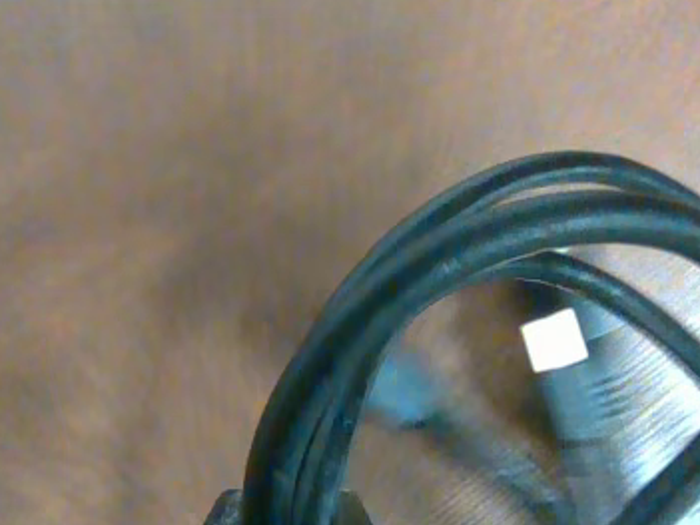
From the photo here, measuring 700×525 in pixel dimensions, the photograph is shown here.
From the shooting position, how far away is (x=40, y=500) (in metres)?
0.14

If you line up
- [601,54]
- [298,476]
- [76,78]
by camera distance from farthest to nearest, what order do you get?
[601,54]
[76,78]
[298,476]

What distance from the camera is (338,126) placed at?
0.17 m

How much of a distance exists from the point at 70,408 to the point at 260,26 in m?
0.11

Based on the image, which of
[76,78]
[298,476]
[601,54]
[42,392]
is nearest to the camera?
[298,476]

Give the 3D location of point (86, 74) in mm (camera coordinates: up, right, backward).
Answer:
(49, -69, -167)

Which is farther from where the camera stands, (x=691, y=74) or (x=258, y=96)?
(x=691, y=74)

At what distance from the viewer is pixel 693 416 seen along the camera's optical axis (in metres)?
0.17

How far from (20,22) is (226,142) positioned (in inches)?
2.50

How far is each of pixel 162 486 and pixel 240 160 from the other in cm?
8.3

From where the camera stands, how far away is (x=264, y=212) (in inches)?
6.51

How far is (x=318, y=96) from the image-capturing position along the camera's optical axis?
0.577 ft

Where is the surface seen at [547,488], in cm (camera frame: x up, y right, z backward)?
(-5.4, 4.7, -15.6)

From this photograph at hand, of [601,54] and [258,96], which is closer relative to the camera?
[258,96]

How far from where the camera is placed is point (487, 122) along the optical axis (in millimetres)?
182

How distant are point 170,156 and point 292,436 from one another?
0.10 metres

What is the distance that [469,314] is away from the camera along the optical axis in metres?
0.16

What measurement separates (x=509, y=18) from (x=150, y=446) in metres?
0.15

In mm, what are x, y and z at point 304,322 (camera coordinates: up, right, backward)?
(-15, -12, -160)

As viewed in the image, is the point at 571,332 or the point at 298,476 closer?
the point at 298,476

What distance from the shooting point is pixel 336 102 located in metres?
0.18

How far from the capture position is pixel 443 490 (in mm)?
154
